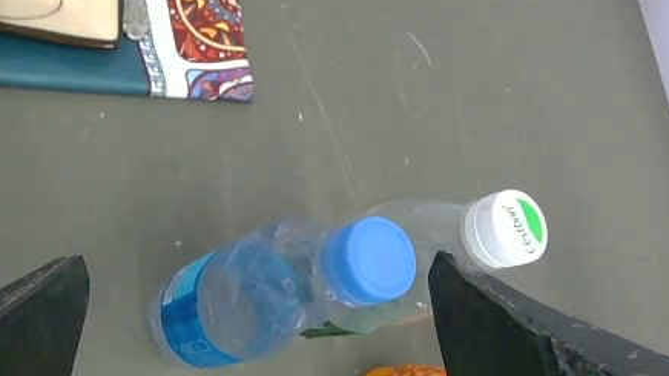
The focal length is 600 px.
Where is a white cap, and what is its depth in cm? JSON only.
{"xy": [505, 229], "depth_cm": 24.6}
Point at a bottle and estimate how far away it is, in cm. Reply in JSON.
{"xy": [232, 307], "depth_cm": 28.0}
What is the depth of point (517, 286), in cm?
56.5
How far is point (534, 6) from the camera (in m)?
0.72
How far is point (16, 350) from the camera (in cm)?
10.8
